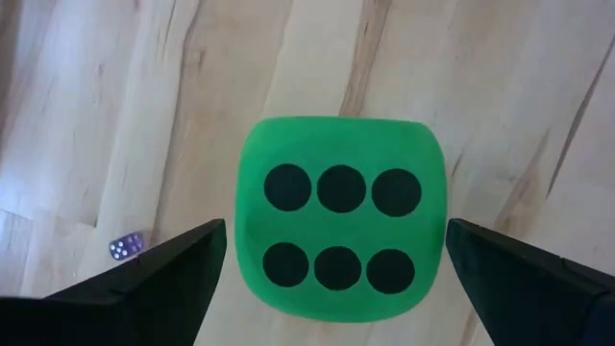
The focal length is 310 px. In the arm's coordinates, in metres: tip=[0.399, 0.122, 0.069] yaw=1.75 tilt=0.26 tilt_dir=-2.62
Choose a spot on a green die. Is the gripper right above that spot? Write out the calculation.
Green die: pixel (338, 227)
Going straight down, the gripper lands at: (338, 229)
Error right in the picture: about 0.000 m
Error up in the picture: about 0.001 m
Picture right, in the arm's axes = (cos(yaw), sin(yaw)) = (cos(1.75), sin(1.75)) = (-0.178, 0.984)
Picture up, in the arm's axes = (-sin(yaw), cos(yaw)) = (-0.984, -0.178)
Move = error right * picture right + error up * picture up = 0.000 * (-0.178, 0.984) + 0.001 * (-0.984, -0.178) = (-0.001, 0.000) m
Target = tip + move = (0.399, 0.122) + (-0.001, 0.000) = (0.398, 0.122) m
Distance to move = sqrt((-0.001)^2 + 0.000^2) = 0.001 m
Lined up (within 0.02 m)? 0.001 < 0.02, so yes
